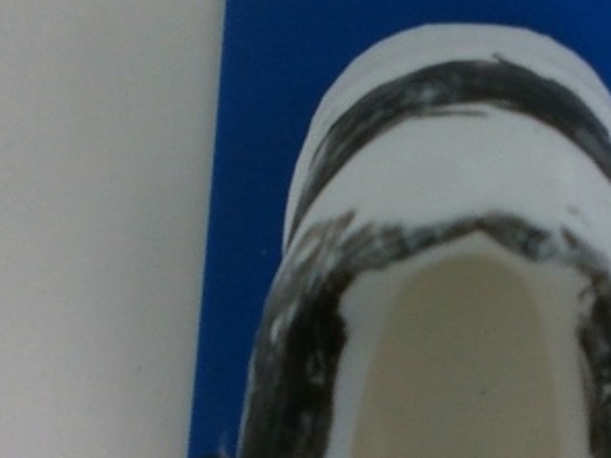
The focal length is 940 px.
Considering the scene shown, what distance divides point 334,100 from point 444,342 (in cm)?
5.1

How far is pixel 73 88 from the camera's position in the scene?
163 millimetres

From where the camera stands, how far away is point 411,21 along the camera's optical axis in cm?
14.6

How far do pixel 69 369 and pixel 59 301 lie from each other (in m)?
0.014

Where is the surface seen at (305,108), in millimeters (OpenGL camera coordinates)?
(0, 19, -153)

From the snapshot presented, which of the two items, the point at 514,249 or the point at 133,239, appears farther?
the point at 133,239

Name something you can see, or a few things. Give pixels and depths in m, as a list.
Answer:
- shoe (454, 305): 0.108 m

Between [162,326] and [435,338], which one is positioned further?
[162,326]

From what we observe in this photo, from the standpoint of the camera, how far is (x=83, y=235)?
17.1cm

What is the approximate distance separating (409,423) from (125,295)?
0.254 ft

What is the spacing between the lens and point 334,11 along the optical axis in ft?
0.485

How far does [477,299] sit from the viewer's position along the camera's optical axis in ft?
0.353

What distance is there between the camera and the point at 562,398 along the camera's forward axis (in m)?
0.107

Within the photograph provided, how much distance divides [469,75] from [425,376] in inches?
1.79

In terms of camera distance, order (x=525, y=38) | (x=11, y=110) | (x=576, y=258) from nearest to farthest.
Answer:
(x=576, y=258) < (x=525, y=38) < (x=11, y=110)

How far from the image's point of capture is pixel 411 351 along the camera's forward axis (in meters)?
0.109

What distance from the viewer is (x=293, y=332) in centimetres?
10.9

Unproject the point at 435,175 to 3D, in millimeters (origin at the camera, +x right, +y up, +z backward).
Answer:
(16, 7, -113)
